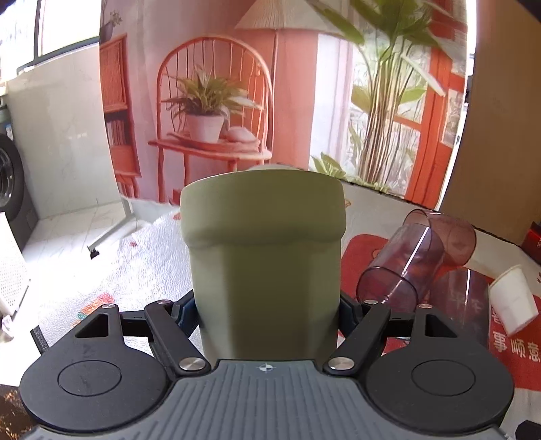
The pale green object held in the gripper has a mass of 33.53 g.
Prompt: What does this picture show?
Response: A black gripper holds a pale green cup-like object in front of clear reddish cups lying on a table, with a chair and potted plants in the background.

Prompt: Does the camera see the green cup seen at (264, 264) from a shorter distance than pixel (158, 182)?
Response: Yes

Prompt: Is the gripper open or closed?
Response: Closed around a pale green object

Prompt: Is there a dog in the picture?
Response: No, there is no dog in view.

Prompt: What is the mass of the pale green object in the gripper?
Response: The pale green object has a mass of 33.53 g.

